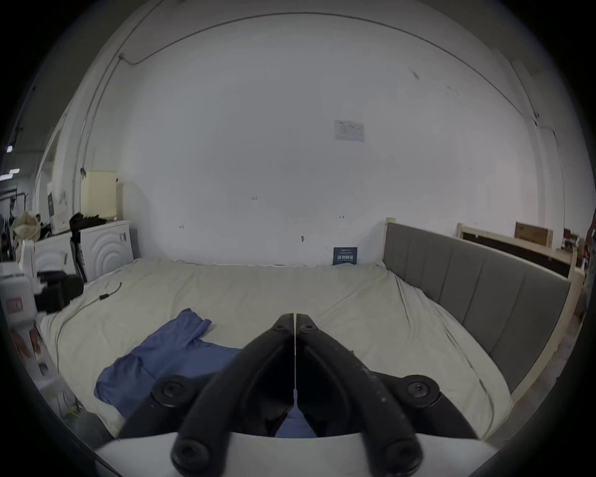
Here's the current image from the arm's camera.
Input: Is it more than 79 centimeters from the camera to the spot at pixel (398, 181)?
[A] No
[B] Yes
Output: [B]
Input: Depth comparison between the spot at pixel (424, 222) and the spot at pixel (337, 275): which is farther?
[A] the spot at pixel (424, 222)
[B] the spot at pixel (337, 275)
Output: [A]
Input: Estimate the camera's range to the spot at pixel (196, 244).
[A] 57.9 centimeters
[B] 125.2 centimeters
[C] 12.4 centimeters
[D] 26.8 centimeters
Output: [B]
